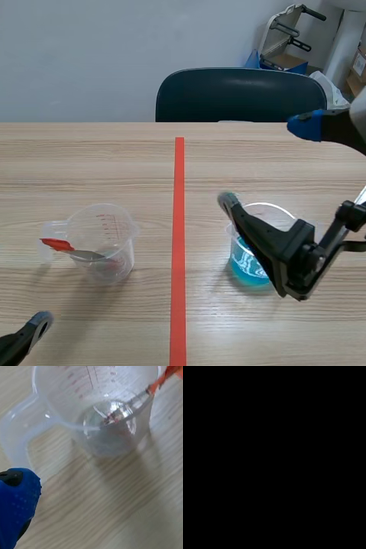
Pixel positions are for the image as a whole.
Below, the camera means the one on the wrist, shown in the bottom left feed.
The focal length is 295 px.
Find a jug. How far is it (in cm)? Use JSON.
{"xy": [97, 388], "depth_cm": 28.8}
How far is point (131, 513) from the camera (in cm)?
25.9
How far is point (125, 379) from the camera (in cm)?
28.2
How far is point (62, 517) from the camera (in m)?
0.261
